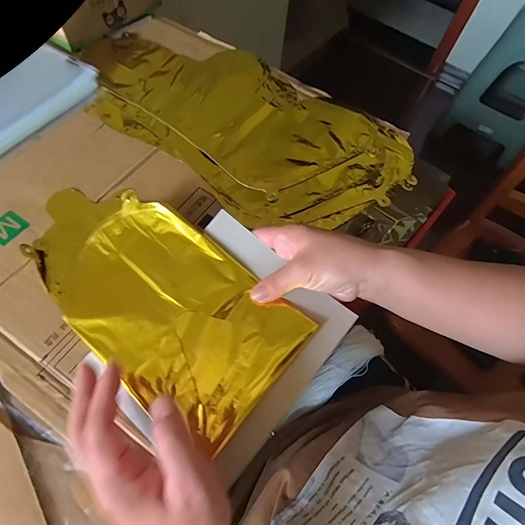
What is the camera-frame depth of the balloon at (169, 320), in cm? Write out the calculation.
Edges: (46, 206), (270, 386)
Actual size across the line of sight: about 26.8 cm
Apparent size = sqrt((270 - 46)^2 + (386 - 206)^2) = 287 px
Focal length: about 350 px
Depth = focal length * actual size / apparent size = 350 * 26.8 / 287 = 32.7 cm
